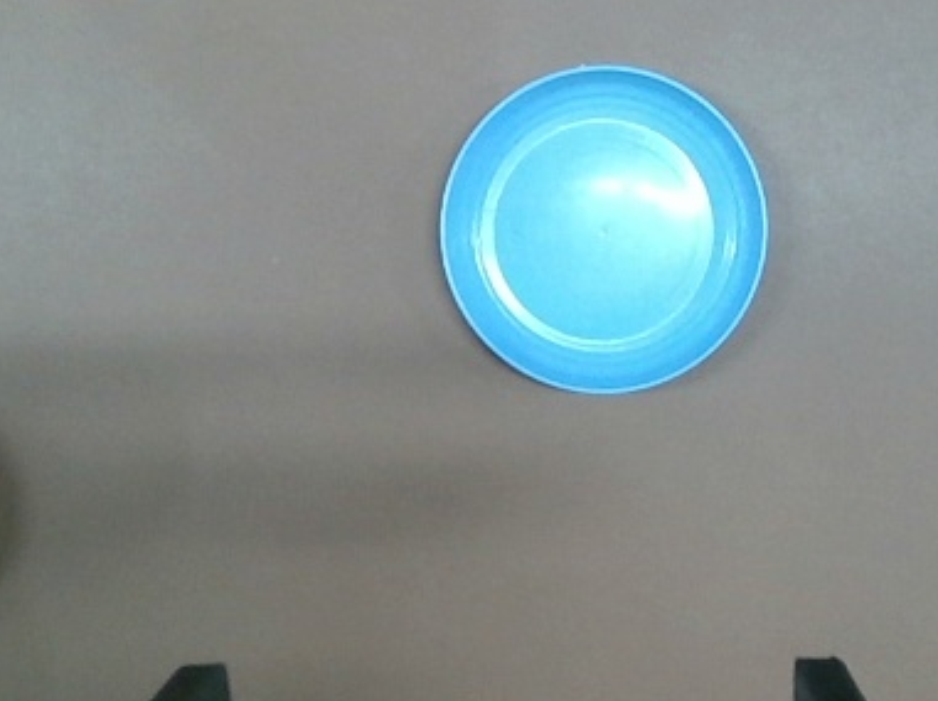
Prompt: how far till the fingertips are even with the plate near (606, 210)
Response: Approx. 17.2 in.

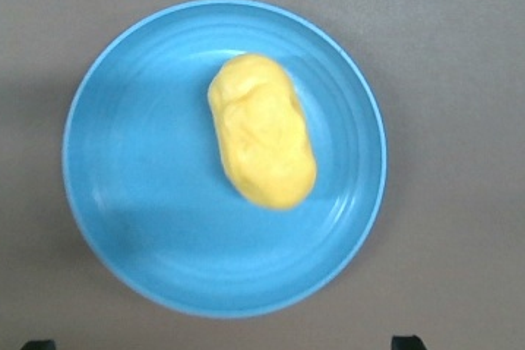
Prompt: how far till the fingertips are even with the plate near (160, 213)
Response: Approx. 8.0 in.

